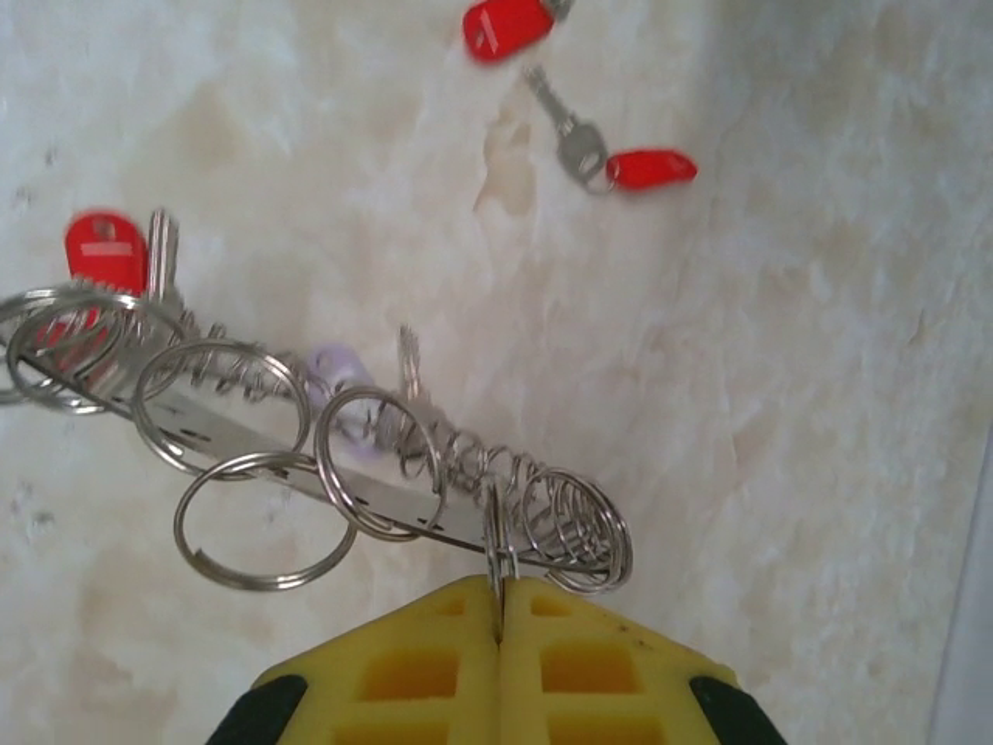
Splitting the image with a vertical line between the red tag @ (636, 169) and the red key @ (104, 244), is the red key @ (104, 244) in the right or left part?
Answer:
Left
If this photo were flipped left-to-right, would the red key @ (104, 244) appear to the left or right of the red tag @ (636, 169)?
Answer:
Right
